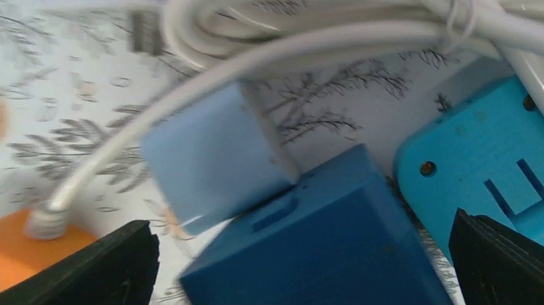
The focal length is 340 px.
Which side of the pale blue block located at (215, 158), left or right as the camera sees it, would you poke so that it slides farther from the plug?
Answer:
right
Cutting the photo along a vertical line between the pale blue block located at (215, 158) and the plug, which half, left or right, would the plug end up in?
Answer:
right
